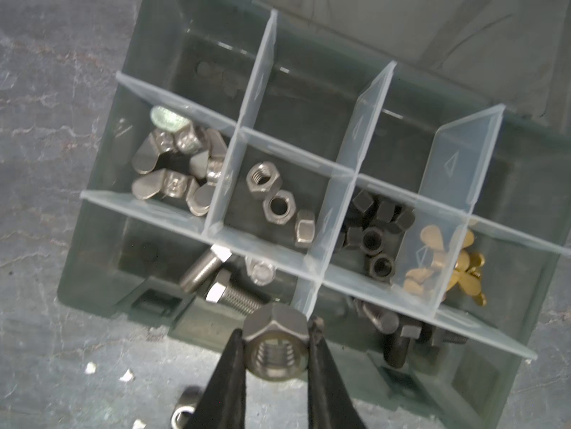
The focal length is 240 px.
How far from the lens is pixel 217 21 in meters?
0.159

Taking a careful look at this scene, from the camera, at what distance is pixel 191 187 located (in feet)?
0.580

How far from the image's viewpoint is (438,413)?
0.173 metres

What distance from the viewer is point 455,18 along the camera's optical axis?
197 millimetres

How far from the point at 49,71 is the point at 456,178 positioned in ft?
1.005

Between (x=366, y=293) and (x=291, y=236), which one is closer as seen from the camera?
(x=366, y=293)

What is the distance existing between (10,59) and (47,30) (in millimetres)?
35

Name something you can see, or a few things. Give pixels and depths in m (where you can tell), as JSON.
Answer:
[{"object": "silver hex nut", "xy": [275, 353], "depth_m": 0.093}, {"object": "silver bolts", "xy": [220, 282], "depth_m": 0.174}, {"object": "black bolts", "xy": [394, 334]}]

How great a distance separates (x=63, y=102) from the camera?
7.01 inches

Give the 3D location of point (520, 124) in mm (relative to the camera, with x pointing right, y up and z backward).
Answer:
(155, 56, -164)

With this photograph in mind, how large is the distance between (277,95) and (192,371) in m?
0.222

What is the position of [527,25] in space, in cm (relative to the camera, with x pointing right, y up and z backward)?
(19.8, 14.5, -20.2)

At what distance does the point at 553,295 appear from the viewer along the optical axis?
0.227 meters

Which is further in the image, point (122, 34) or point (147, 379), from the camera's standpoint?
point (147, 379)

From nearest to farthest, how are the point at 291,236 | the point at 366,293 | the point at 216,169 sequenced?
the point at 366,293
the point at 216,169
the point at 291,236

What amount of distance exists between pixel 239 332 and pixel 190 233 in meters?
0.068

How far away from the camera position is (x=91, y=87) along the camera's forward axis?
179 millimetres

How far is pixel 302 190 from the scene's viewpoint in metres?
0.194
